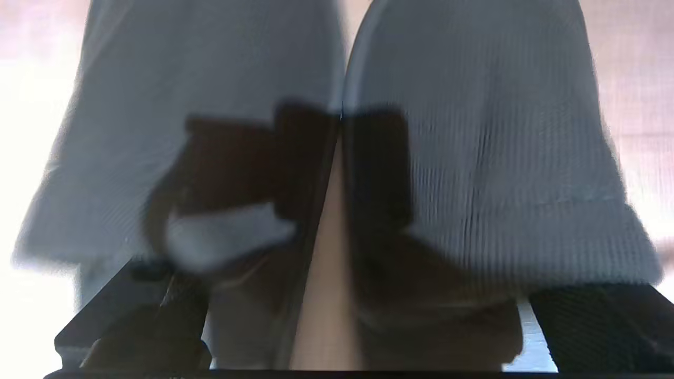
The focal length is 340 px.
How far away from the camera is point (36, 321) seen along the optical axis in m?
0.129

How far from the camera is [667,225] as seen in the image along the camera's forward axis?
14.3 cm

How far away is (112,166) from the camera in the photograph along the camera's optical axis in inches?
4.12

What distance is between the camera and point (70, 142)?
0.106 meters

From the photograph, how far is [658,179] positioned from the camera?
144 millimetres

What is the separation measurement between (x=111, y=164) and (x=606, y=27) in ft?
0.670

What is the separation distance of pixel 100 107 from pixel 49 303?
0.082 metres

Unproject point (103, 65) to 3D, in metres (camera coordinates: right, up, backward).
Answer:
(-0.077, 0.041, -0.111)

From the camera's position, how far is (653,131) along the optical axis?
0.145 metres

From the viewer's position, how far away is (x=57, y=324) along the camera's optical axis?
13.0 cm

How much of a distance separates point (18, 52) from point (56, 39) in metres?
0.015

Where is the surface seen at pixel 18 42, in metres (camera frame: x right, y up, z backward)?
(-0.126, 0.059, -0.134)

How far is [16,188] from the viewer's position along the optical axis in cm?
13.1

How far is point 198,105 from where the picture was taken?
114 millimetres

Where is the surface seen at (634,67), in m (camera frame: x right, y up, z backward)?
(0.130, 0.054, -0.146)

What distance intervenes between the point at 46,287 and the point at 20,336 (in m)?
0.020

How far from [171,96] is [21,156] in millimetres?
73
